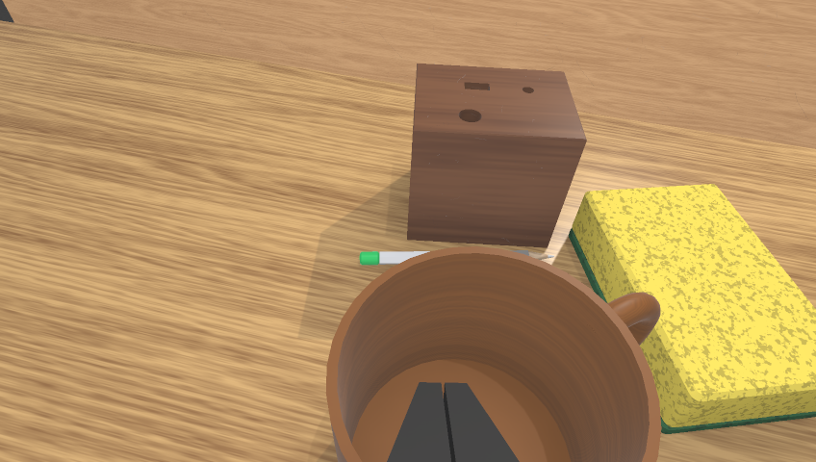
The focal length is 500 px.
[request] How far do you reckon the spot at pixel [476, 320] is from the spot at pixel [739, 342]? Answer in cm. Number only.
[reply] 10.4
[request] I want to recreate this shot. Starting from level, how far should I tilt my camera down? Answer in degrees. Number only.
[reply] 47
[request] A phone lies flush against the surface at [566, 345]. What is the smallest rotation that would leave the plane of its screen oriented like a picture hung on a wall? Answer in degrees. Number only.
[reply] 0
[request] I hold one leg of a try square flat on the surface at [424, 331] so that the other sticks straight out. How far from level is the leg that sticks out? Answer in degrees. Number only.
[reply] 0
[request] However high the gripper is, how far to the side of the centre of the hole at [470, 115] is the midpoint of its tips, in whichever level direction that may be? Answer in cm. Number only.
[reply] 13.9
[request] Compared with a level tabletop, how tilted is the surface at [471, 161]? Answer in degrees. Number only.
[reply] 90
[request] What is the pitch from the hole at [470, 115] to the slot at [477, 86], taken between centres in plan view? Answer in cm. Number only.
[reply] 2.6
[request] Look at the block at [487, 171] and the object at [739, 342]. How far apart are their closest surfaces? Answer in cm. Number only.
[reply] 1.3
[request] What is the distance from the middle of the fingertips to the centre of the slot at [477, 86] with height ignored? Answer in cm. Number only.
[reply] 16.5
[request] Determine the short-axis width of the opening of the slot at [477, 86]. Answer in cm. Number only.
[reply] 0.6
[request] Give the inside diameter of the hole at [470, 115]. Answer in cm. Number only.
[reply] 1.1
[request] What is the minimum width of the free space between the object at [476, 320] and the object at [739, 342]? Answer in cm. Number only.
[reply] 0.8
